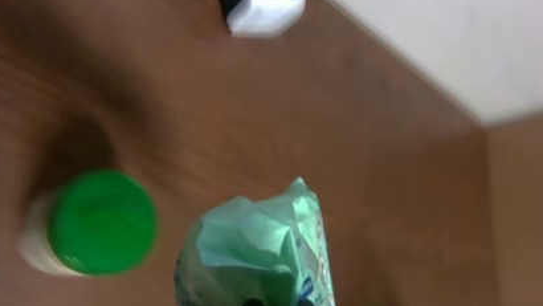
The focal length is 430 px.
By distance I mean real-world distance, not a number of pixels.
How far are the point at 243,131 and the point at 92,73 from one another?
169mm

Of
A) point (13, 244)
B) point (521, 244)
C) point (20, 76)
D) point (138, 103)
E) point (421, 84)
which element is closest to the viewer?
point (13, 244)

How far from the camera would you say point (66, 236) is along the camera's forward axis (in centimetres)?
24.8

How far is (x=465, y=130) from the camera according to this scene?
95.5cm

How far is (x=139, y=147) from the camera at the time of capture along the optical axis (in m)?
0.385

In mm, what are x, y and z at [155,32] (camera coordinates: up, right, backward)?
(116, -112, -421)

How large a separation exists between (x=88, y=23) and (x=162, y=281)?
234 millimetres

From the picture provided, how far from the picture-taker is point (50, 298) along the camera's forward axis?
31.0cm

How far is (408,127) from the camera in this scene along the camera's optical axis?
759mm

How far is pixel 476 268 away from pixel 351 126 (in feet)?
1.521

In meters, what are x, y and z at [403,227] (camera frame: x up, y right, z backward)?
(-0.119, 0.211, -0.684)

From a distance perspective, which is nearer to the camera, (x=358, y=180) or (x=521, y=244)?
(x=358, y=180)

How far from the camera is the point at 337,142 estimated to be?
1.970ft

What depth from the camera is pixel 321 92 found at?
594 mm

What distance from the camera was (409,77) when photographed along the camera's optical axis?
2.625 ft

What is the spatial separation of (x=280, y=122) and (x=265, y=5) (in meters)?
0.136

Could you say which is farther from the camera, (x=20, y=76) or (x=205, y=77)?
(x=205, y=77)

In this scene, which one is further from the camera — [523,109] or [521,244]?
[523,109]

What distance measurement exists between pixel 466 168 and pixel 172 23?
72.8 centimetres

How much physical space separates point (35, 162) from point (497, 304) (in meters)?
0.939

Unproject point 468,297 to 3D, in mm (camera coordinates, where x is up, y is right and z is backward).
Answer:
(-277, 377, -809)

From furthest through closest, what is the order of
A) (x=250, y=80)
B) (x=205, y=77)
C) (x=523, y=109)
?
(x=523, y=109)
(x=250, y=80)
(x=205, y=77)

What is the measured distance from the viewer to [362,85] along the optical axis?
675 mm
